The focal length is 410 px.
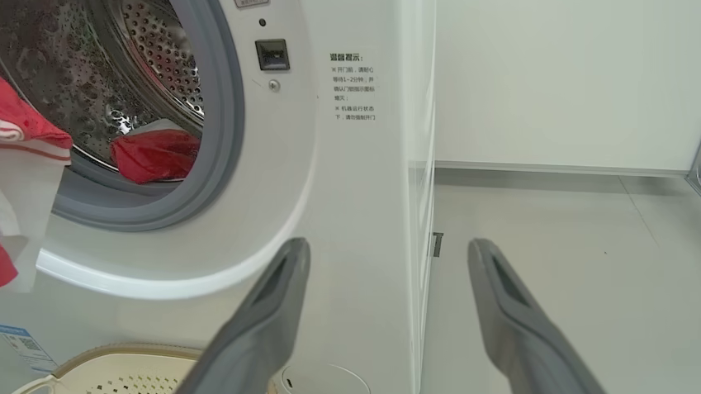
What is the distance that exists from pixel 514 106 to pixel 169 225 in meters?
0.67

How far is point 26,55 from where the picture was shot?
18.23 inches

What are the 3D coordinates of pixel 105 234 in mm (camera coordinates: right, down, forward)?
(-238, 36, 404)

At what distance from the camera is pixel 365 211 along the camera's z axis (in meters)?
0.30

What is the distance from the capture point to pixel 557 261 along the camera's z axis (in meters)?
0.69

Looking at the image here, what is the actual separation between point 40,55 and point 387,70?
1.584ft

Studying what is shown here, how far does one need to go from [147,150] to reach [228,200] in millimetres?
153

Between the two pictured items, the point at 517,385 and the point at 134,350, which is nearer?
the point at 517,385

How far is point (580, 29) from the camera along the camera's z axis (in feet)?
2.25

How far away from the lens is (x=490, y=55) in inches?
29.33

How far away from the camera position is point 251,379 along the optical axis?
0.07 metres

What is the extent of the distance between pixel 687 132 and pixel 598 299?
0.41m

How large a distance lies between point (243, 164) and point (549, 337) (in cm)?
28.5

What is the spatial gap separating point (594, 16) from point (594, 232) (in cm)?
38.7

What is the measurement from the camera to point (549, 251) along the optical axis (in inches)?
28.06

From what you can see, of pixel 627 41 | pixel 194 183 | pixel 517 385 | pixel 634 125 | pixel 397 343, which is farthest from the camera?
pixel 634 125

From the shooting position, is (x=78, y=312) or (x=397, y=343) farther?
(x=78, y=312)

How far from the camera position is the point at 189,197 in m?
0.35

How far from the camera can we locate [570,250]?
711 mm

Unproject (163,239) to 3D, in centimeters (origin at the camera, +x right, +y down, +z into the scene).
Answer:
(-17.6, 4.0, 39.0)

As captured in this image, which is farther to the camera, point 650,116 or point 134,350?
point 650,116

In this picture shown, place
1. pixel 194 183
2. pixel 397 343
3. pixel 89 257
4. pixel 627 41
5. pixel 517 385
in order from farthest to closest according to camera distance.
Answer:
1. pixel 627 41
2. pixel 89 257
3. pixel 397 343
4. pixel 194 183
5. pixel 517 385

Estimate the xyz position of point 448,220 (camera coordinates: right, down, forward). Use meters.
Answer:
(0.201, 0.049, 0.814)
